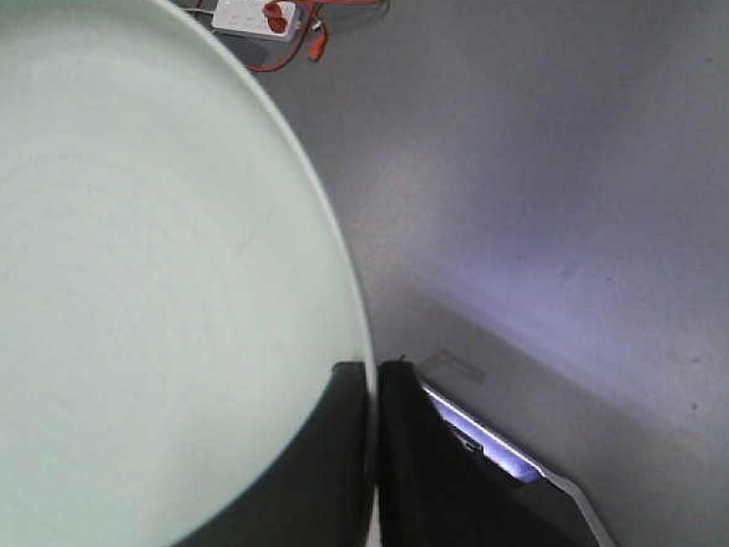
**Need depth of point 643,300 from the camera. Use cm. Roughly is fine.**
around 100 centimeters

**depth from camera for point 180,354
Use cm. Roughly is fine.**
around 15 centimeters

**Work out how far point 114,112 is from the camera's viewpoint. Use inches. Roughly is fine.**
around 6 inches

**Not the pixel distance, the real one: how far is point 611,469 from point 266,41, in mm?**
around 1149 millimeters

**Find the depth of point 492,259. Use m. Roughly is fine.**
around 1.11 meters

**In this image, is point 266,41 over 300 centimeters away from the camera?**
nope

